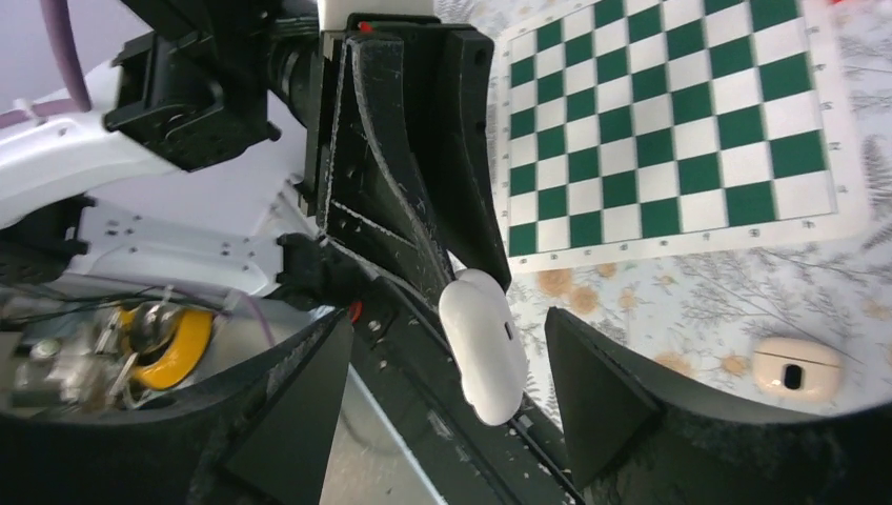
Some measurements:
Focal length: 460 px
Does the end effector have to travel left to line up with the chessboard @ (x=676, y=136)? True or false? false
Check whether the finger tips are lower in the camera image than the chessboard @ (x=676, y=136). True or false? true
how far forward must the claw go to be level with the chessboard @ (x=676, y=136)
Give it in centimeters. 29.6 cm
